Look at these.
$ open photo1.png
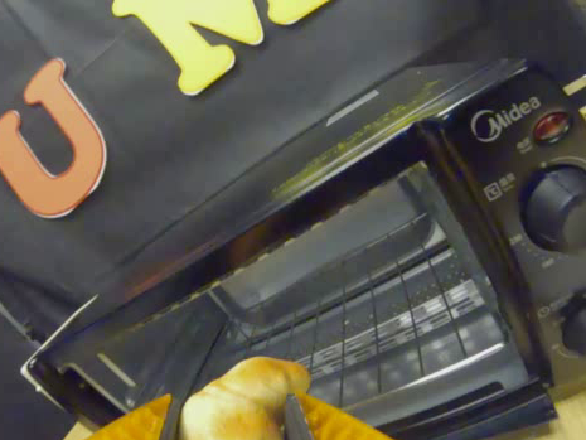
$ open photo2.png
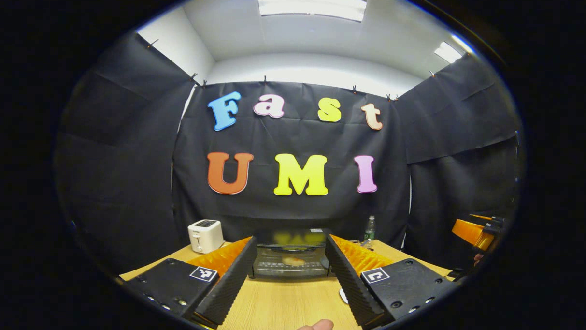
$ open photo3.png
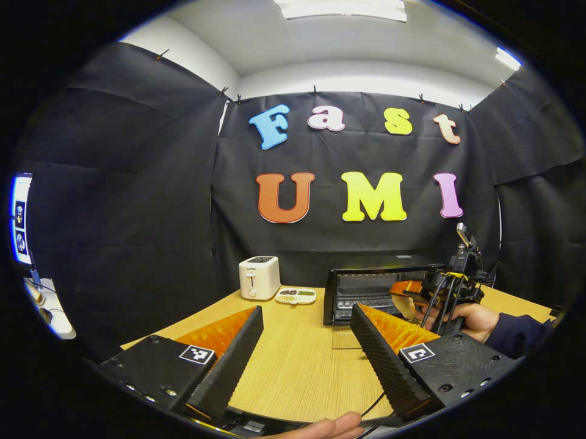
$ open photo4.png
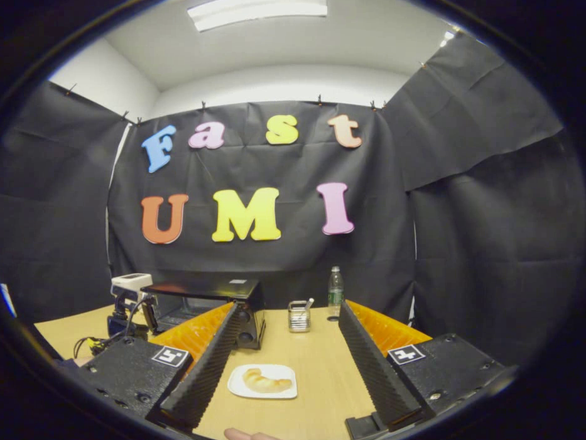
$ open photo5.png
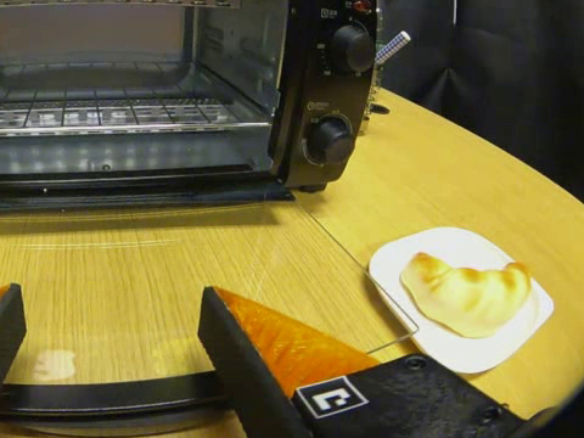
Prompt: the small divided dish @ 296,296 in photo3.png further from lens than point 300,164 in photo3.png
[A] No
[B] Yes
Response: [A] No

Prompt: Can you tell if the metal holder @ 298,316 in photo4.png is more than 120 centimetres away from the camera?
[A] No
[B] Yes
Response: [A] No

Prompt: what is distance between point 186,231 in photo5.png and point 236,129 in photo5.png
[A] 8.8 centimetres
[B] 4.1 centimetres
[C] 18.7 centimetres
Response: [A] 8.8 centimetres

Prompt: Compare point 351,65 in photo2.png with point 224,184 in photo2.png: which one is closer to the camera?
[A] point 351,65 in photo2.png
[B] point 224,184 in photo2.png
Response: [B] point 224,184 in photo2.png

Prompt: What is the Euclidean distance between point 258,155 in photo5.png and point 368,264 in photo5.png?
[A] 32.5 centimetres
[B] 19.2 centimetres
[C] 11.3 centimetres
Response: [C] 11.3 centimetres

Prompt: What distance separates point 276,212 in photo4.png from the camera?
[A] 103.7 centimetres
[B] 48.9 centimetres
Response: [A] 103.7 centimetres

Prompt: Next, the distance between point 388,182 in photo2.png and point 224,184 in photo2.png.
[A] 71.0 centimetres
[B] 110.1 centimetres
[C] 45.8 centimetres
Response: [B] 110.1 centimetres

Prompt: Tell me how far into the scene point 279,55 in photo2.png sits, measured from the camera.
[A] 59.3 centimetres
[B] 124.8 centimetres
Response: [B] 124.8 centimetres

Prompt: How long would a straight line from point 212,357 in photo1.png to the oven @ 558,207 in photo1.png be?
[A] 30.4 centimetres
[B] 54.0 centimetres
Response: [A] 30.4 centimetres

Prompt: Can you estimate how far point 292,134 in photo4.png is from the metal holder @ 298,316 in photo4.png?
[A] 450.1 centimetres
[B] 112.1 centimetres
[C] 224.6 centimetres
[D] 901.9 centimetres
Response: [B] 112.1 centimetres

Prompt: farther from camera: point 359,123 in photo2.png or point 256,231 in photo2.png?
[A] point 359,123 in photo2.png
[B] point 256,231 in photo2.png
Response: [A] point 359,123 in photo2.png

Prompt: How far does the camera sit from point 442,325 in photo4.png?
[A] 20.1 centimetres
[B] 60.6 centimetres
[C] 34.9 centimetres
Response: [B] 60.6 centimetres

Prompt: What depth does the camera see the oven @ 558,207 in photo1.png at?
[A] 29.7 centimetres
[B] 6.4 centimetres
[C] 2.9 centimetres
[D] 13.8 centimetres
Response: [D] 13.8 centimetres

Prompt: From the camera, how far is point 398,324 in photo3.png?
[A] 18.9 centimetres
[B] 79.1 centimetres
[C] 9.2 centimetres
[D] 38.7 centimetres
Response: [C] 9.2 centimetres

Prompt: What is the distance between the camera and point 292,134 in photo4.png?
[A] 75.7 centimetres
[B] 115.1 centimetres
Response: [B] 115.1 centimetres

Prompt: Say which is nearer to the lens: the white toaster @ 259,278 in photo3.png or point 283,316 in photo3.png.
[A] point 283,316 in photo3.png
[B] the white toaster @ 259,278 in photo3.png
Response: [A] point 283,316 in photo3.png

